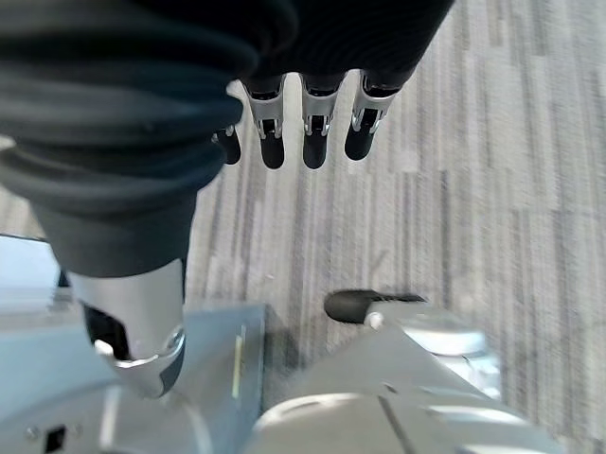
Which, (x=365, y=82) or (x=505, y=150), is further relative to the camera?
(x=505, y=150)

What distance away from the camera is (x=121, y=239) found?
0.191 ft

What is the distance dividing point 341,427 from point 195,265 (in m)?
0.628

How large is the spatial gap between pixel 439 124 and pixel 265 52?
0.692 m

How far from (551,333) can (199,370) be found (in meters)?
0.614

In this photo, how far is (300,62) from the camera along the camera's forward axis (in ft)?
0.250

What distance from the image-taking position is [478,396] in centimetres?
13.3

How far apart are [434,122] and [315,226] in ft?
1.100

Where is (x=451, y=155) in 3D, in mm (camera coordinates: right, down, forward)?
(337, -176, 621)

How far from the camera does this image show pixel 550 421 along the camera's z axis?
0.519m

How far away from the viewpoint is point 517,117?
2.005ft

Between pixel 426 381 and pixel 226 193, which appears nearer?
pixel 426 381

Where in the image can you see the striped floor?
[473, 190]

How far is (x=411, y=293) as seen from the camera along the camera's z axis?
0.589 m

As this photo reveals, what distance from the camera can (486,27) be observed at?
658mm

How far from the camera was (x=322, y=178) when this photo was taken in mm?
668

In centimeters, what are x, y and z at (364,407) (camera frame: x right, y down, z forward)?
(3.4, 7.6, 13.6)

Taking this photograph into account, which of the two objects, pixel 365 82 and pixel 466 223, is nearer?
pixel 365 82
